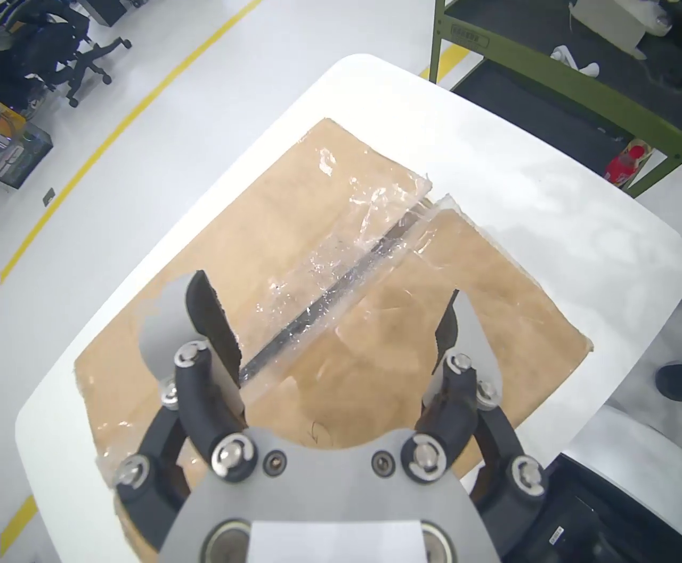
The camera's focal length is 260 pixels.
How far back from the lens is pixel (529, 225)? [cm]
~30.9 cm
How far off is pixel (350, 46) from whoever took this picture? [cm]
~127.0 cm
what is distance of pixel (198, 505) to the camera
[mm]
~52 mm
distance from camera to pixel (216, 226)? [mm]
~202 mm
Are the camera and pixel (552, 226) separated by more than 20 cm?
Yep
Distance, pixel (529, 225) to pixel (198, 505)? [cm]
~39.6 cm
